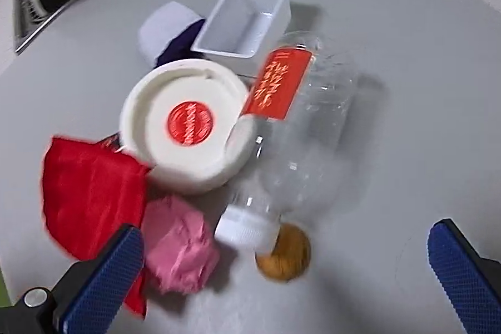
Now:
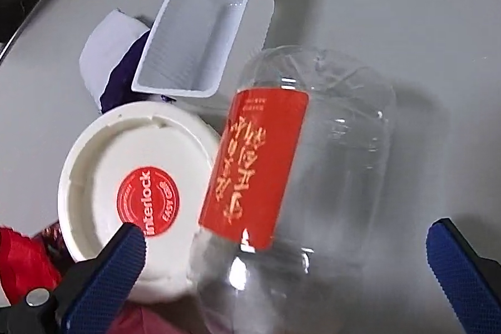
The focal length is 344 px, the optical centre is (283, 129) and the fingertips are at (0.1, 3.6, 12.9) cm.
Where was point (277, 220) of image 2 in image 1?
[286, 115]
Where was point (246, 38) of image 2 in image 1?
[272, 33]
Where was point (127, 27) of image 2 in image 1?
[184, 14]
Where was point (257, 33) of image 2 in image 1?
[278, 31]
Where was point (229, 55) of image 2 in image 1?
[260, 43]
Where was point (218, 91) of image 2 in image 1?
[252, 58]
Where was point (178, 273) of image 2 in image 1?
[205, 168]
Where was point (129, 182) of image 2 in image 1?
[178, 109]
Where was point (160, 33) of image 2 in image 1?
[215, 19]
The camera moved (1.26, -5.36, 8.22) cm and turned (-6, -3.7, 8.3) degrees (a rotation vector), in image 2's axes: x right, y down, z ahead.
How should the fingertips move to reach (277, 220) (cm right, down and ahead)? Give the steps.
Same point in image 1: (286, 115)
Lens distortion: small
Without the rotation = (286, 115) rotated by (6, 3.7, -8.3) degrees = (304, 77)
Disparity in y = 77 - 220 = -143 px
Pixels from centre = 77 - 129 = -52 px
Depth = (focal length × move down - pixels from centre × move ahead) / disparity = (344 × (-5.36) - (-52) × 8.22) / (-143) = (-1843.84 - (-427.44)) / (-143) = -1416.4 / (-143) = 9.9 cm
Right of the camera = (x - centre x) × depth / focal length = (277 - 283) × 9.9 / 344 = -0.2 cm
Down from the camera = (y - centre y) × depth / focal length = (220 - 129) × 9.9 / 344 = 2.6 cm
Offset = (right, down, depth) - fingertips = (-0.2, 2.6, 9.9) - (0.1, 3.6, 12.9) = (-0.3, -1.0, -3.0) cm
If I closed now, would that point be between the fingertips? maybe
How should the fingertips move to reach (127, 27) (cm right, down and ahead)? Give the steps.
Same point in image 1: (184, 14)
Lens distortion: too large to triangulate
Depth ≈ 18.8 cm
Right of the camera ≈ -9.5 cm
Down from the camera ≈ -6.2 cm
Offset = (right, down, depth) - fingertips = (-9.5, -6.2, 18.8) - (0.1, 3.6, 12.9) = (-9.6, -9.8, 5.9) cm
If I closed now, would that point be between the fingertips? no
